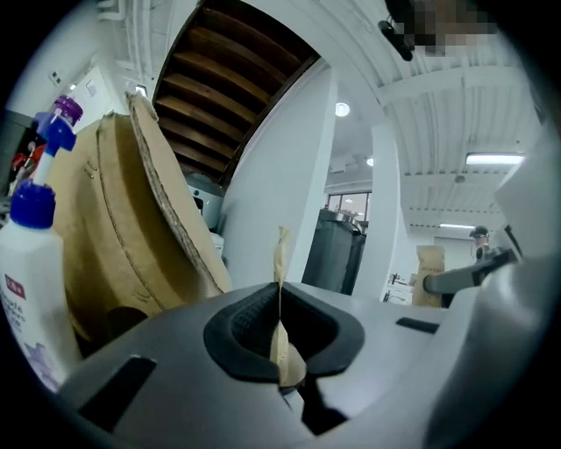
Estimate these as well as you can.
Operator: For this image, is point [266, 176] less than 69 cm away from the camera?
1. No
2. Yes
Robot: 1. No
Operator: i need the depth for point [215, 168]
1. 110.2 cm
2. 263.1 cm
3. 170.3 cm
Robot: 3. 170.3 cm
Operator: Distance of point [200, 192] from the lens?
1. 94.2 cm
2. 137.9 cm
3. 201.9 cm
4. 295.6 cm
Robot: 1. 94.2 cm
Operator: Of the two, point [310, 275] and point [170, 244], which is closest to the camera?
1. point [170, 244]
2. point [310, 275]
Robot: 1. point [170, 244]
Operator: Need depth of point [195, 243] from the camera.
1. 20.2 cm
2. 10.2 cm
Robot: 2. 10.2 cm
